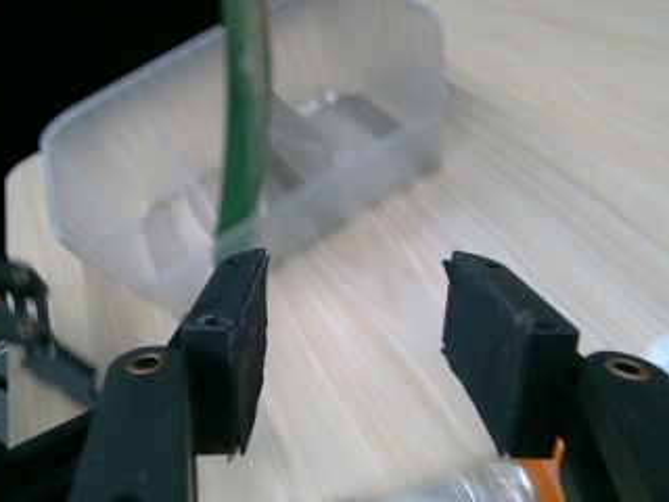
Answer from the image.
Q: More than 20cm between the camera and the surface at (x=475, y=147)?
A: Yes
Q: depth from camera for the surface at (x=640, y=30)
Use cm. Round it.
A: 34
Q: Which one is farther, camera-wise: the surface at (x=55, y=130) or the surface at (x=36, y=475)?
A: surface at (x=55, y=130)
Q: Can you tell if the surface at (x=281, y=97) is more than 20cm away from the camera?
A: Yes
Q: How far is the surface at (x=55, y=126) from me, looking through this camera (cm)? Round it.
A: 29
